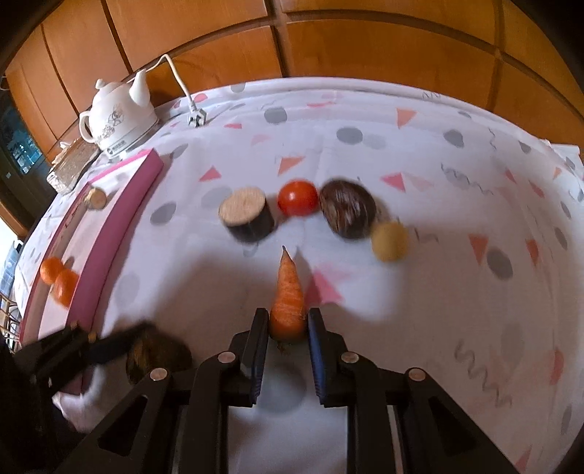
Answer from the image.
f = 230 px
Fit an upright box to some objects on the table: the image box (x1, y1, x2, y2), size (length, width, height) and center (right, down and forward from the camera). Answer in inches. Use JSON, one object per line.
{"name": "yellow round potato", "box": [370, 221, 408, 262], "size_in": [0.9, 0.9, 0.8], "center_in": [2.5, 0.2, 5.3]}
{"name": "eggplant piece", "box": [219, 187, 274, 243], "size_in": [1.3, 1.3, 1.0], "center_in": [-1.3, -0.5, 6.3]}

